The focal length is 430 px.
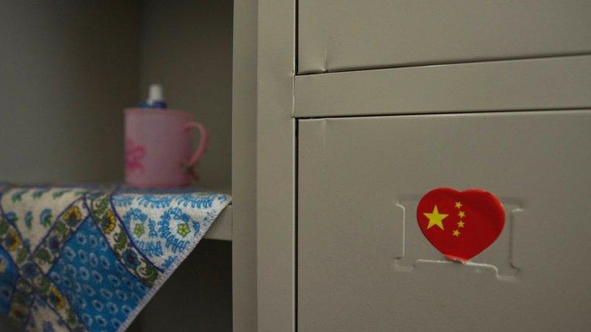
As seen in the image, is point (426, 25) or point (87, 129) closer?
point (426, 25)

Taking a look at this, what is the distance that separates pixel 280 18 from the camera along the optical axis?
429 mm

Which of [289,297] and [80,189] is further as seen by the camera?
[80,189]

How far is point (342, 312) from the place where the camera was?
40 centimetres

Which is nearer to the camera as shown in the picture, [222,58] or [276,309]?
[276,309]

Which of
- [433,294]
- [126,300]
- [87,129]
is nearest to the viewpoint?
[433,294]

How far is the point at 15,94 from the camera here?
2.44 ft

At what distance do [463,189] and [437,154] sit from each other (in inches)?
1.5

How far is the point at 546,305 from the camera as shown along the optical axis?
1.10ft

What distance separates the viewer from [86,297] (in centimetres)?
55

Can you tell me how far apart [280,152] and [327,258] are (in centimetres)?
11

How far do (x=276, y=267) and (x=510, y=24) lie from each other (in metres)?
0.31

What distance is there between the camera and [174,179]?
2.24 feet

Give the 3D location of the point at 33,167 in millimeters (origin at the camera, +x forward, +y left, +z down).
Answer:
(774, 452, 3)

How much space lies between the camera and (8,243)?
59cm

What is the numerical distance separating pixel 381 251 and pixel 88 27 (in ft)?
2.45

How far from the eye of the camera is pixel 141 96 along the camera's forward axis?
98cm

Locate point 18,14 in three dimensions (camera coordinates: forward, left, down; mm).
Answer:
(744, 455, -249)

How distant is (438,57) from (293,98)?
14cm

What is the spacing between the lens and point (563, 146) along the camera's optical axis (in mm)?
331

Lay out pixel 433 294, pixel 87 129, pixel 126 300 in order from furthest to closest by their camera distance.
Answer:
1. pixel 87 129
2. pixel 126 300
3. pixel 433 294

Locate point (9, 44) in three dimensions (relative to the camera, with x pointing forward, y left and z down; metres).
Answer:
(0.73, 0.46, -0.20)

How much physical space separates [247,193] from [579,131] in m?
0.31
